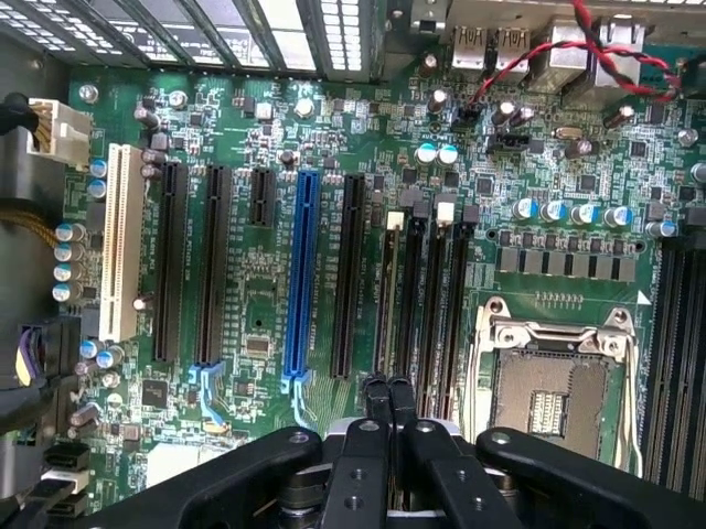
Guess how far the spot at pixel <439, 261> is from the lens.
I'd say 190 millimetres.
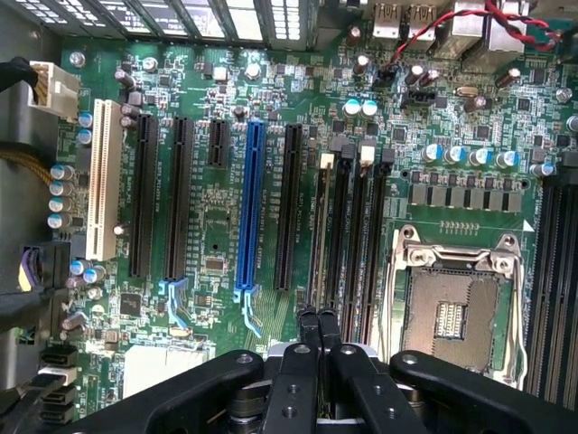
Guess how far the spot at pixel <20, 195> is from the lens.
I'd say 186 millimetres.
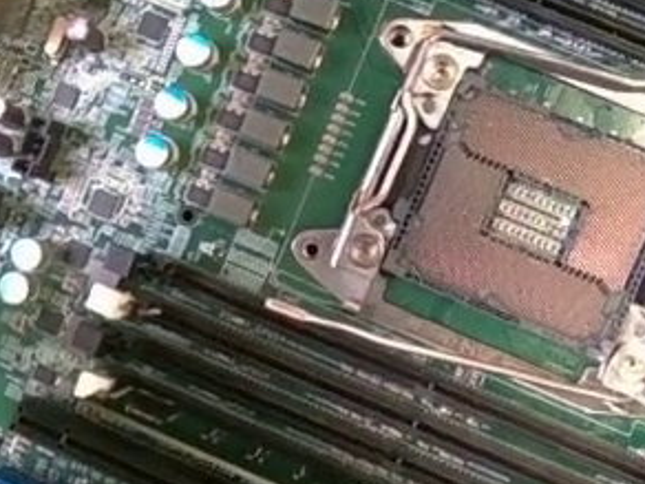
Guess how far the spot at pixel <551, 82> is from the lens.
I'd say 213 millimetres.
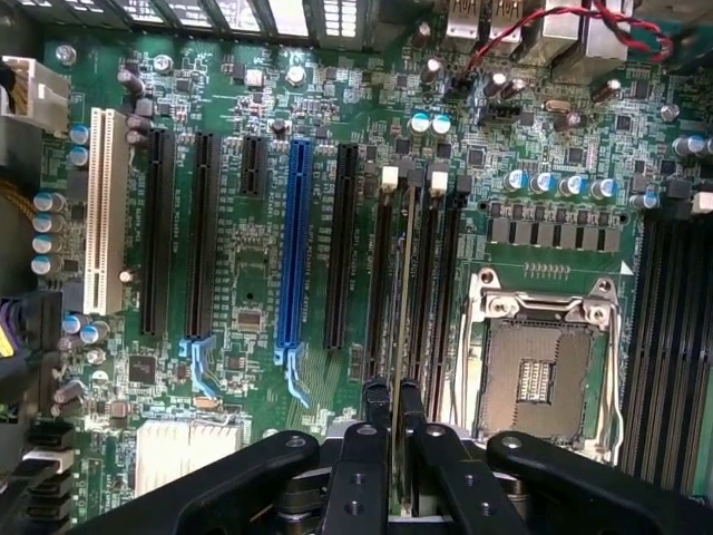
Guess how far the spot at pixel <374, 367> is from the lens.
I'd say 201 millimetres.
